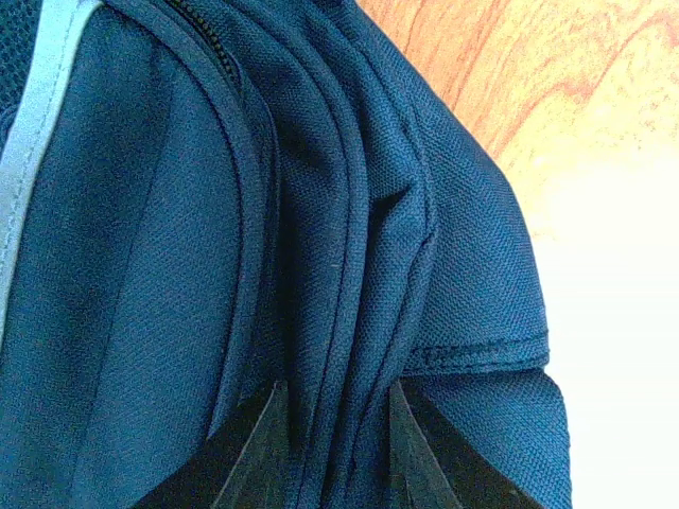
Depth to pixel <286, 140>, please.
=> 9.9 cm
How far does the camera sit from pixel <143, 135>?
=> 8.9 cm
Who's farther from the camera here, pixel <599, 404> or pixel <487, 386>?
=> pixel <599, 404>
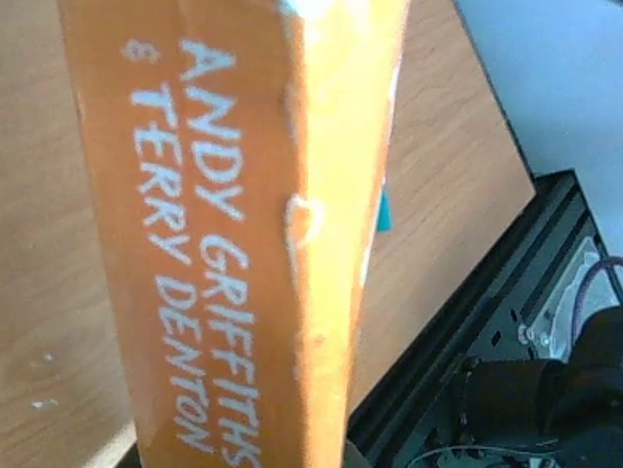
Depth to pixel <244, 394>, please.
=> 6.0 cm
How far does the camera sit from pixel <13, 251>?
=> 25.0 cm
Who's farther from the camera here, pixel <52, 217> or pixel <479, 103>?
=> pixel <479, 103>
